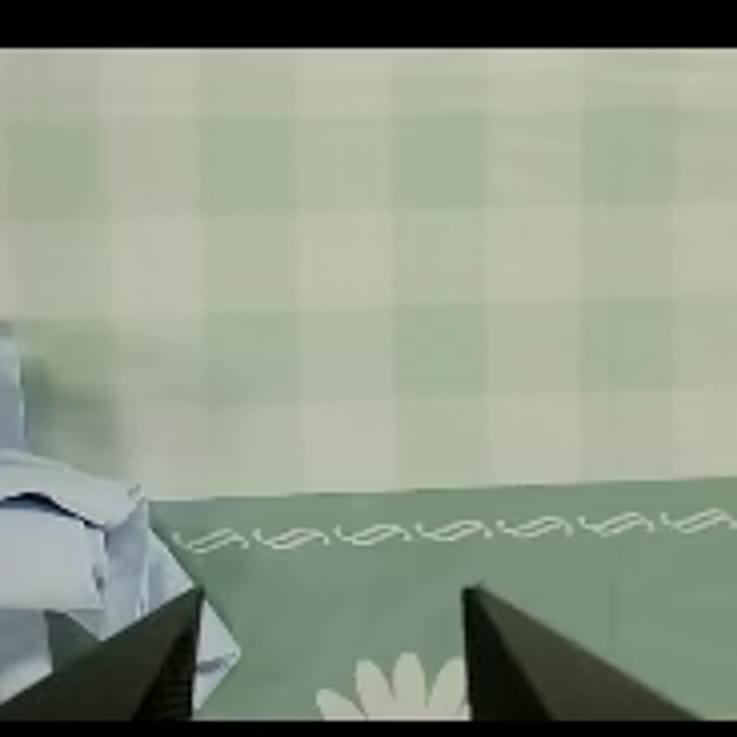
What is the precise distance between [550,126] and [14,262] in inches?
9.22

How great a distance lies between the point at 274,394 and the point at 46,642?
0.150 metres

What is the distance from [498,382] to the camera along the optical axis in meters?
0.402

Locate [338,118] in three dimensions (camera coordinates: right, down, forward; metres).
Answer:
(-0.013, -0.105, 0.394)

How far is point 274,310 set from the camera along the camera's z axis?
1.298 ft

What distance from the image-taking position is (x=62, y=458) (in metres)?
0.392

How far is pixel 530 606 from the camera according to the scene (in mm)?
402

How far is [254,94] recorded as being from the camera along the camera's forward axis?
1.282 feet

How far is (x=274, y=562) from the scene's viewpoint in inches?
15.63

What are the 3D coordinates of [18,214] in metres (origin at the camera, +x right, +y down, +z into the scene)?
(-0.148, -0.065, 0.388)

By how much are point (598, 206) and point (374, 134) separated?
0.100m

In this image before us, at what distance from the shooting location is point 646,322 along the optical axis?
405 millimetres

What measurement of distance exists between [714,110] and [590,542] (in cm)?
19.1

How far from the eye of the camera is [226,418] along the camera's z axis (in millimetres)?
396

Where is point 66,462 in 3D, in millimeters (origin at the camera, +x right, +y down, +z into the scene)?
(-132, 41, 392)

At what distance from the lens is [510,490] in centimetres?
40.2

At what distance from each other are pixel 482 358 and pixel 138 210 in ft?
0.525

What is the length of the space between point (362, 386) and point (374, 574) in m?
0.083
